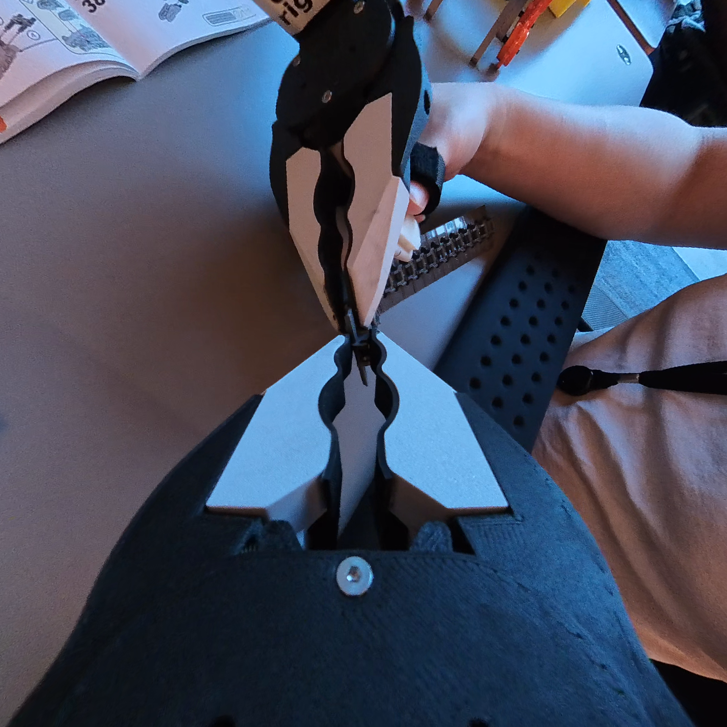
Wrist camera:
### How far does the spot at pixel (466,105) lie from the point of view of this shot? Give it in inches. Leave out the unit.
8.0

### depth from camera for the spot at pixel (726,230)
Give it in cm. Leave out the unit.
27.5

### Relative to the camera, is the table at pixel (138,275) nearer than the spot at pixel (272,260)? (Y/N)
Y

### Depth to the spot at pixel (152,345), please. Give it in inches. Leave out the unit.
6.7

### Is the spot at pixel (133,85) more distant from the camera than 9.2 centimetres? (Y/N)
Y

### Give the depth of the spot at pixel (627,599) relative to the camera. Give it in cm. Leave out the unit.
25.6

